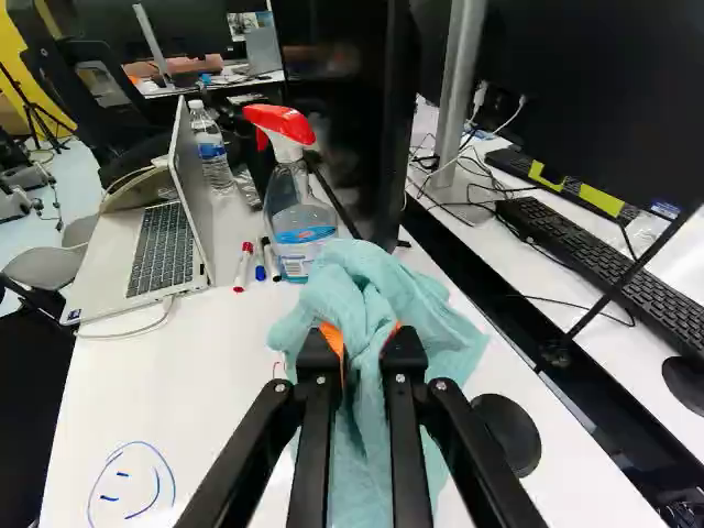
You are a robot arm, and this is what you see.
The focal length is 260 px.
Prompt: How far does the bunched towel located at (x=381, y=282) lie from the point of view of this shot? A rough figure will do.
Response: approx. 158 millimetres

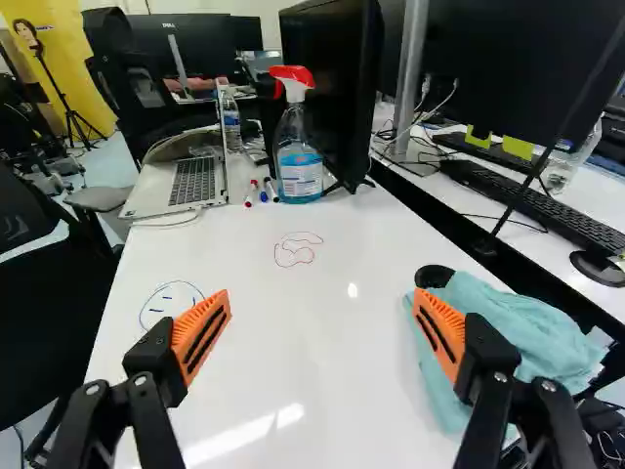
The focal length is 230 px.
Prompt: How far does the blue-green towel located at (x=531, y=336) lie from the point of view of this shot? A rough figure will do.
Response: approx. 260 millimetres

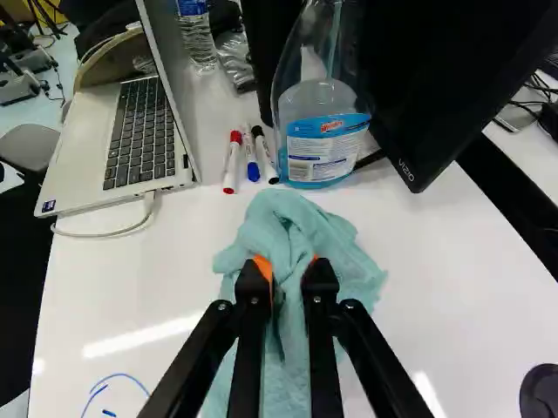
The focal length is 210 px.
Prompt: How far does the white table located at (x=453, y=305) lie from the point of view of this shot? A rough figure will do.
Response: approx. 232 millimetres

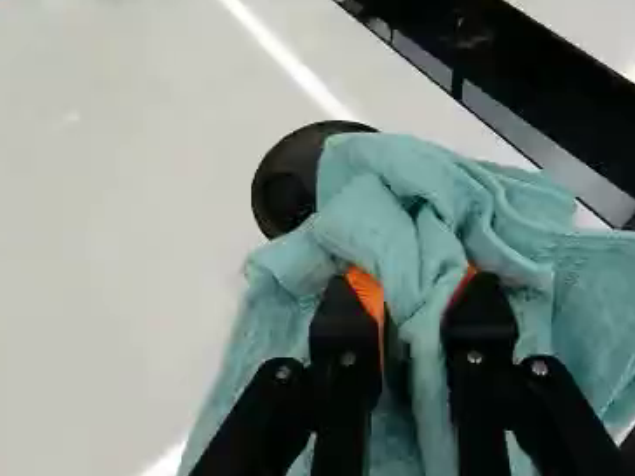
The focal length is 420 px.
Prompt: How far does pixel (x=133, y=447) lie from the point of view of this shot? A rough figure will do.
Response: approx. 212 millimetres

